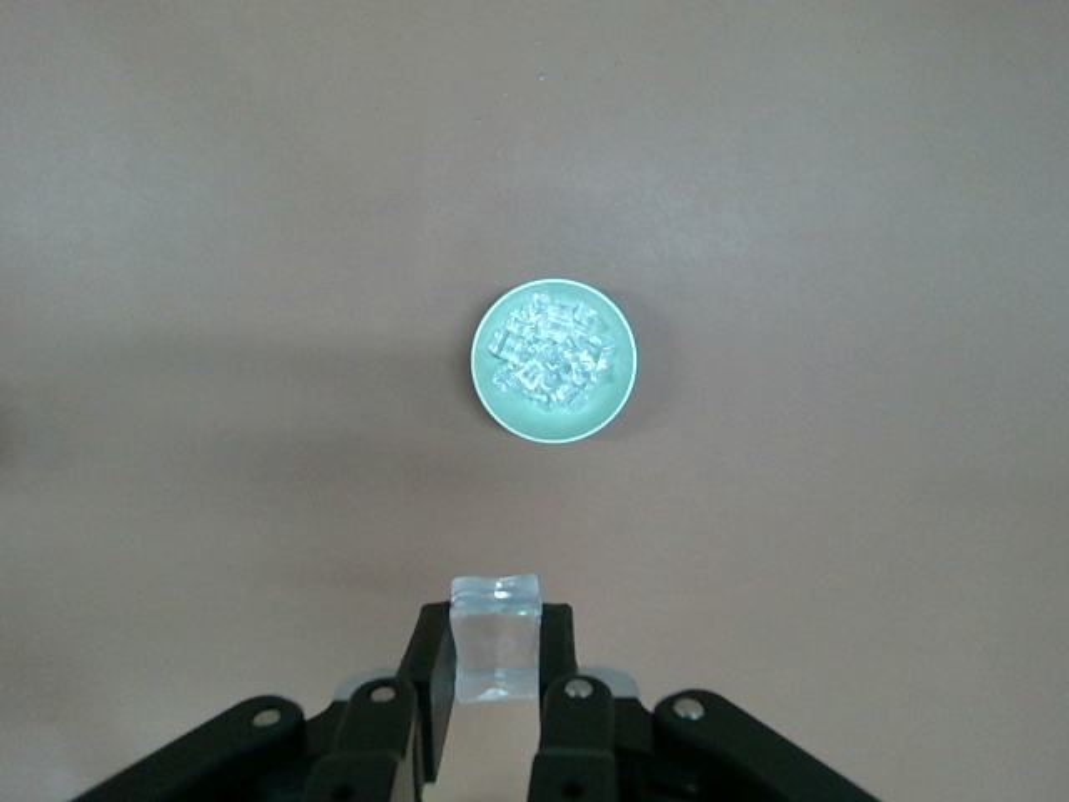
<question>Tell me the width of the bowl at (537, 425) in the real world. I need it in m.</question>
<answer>Best guess: 0.136 m.</answer>
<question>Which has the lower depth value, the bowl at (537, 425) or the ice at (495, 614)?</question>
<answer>The closer one is the ice.</answer>
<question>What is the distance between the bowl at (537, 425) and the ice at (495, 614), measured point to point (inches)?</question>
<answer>Around 15.9 in.</answer>
